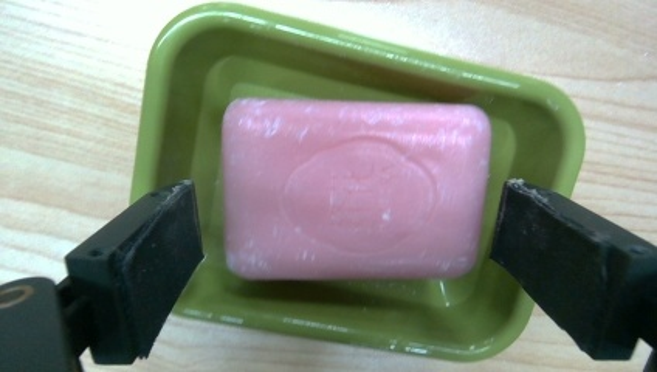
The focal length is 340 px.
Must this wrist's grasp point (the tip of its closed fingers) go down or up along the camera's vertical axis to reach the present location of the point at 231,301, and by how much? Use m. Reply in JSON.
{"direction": "down", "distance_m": 0.029}

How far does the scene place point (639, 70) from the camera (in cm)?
13.2

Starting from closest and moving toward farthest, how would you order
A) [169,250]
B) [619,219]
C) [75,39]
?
[169,250], [75,39], [619,219]

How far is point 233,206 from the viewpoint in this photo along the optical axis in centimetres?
8.6

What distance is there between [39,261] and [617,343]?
18.1cm

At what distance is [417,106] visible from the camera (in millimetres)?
85

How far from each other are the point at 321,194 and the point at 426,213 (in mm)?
25

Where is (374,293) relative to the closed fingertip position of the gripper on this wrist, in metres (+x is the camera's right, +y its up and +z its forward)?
(0.008, -0.033, 0.010)

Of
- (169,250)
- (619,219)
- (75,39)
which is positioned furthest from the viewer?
(619,219)

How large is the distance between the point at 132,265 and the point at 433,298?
4.00 inches

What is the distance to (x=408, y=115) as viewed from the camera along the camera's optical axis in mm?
77

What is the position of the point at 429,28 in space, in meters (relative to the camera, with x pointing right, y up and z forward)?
(0.038, 0.059, 0.126)

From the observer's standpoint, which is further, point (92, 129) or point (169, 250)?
point (92, 129)

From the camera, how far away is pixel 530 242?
0.261 feet

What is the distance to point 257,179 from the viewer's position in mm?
78

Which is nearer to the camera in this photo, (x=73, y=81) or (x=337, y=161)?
(x=337, y=161)

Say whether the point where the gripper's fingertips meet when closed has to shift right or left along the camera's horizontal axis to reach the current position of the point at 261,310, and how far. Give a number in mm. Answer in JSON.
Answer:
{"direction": "left", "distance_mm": 29}

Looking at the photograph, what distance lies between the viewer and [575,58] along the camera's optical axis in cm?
13.0

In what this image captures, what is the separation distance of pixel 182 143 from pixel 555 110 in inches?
4.30

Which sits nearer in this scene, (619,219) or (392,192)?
(392,192)

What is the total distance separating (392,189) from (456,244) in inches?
0.86

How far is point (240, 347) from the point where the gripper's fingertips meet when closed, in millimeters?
80

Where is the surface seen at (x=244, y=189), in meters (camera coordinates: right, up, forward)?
(-0.021, -0.001, 0.083)

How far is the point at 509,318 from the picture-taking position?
0.104 metres

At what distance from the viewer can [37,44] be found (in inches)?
4.65

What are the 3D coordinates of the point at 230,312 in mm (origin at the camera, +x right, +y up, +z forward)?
(-29, -38, 100)

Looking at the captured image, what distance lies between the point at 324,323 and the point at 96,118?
4.28 inches
